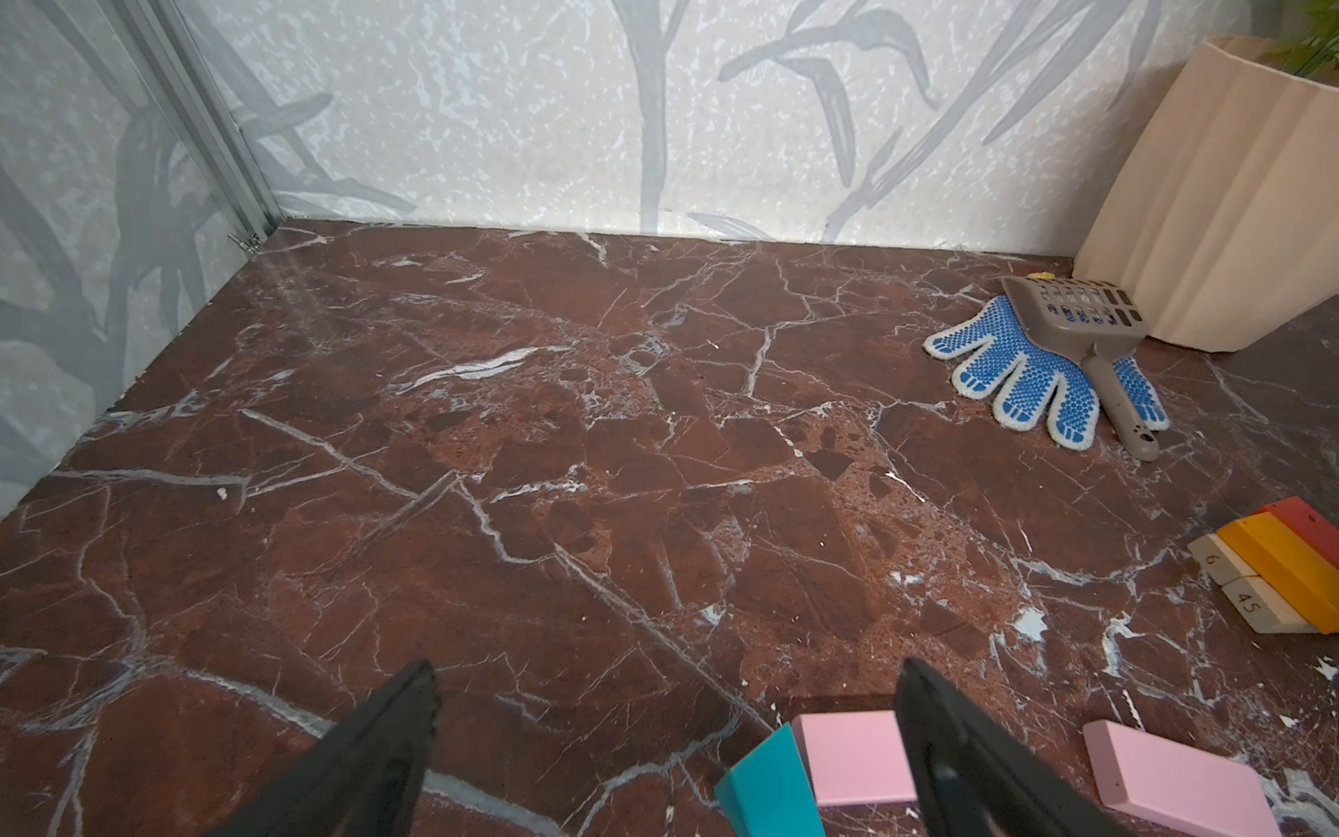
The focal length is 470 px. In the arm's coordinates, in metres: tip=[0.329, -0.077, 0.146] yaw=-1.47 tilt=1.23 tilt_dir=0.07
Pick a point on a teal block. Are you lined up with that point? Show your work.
Teal block: at (764, 789)
Where the gripper would land if it went straight down: (638, 795)
Offset right in the image ~ 0.046 m
Offset up in the image ~ -0.003 m
Image right, in the arm's axes = (cos(yaw), sin(yaw)) = (cos(-1.47), sin(-1.47)) = (0.101, -0.995)
Image up, in the arm's axes = (-sin(yaw), cos(yaw)) = (0.995, 0.101)
Move = offset right * image right + offset up * image up = 0.046 * (0.101, -0.995) + (-0.003) * (0.995, 0.101) = (0.002, -0.046) m
Target = tip + move = (0.329, -0.077) + (0.002, -0.046) = (0.331, -0.123) m
Distance to move = sqrt(0.002**2 + (-0.046)**2) = 0.046 m
Lined up (within 0.02 m)? 0.046 >= 0.02, so no
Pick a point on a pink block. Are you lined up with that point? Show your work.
Pink block: at (1169, 782)
Where the gripper would land if it went straight down: (638, 795)
Offset right in the image ~ 0.224 m
Offset up in the image ~ 0.000 m
Image right, in the arm's axes = (cos(yaw), sin(yaw)) = (cos(-1.47), sin(-1.47)) = (0.101, -0.995)
Image up, in the arm's axes = (-sin(yaw), cos(yaw)) = (0.995, 0.101)
Move = offset right * image right + offset up * image up = 0.224 * (0.101, -0.995) + 0.000 * (0.995, 0.101) = (0.023, -0.223) m
Target = tip + move = (0.329, -0.077) + (0.023, -0.223) = (0.352, -0.300) m
Distance to move = sqrt(0.023**2 + (-0.223)**2) = 0.224 m
Lined up (within 0.02 m)? 0.224 >= 0.02, so no
